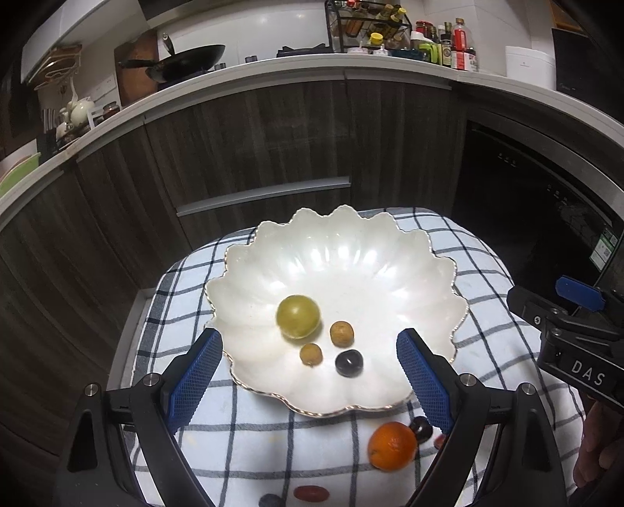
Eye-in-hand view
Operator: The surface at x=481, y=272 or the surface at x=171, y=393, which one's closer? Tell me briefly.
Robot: The surface at x=171, y=393 is nearer.
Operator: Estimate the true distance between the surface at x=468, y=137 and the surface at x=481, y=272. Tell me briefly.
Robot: I get 54 centimeters.
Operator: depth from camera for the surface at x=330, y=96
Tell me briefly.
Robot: About 52 centimeters.
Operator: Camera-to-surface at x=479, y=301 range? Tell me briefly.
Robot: It's roughly 26 centimeters from the lens.
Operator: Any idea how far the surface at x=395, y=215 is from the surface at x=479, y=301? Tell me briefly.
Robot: 22 centimeters
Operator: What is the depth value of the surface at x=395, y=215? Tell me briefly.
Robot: Close to 42 centimeters.
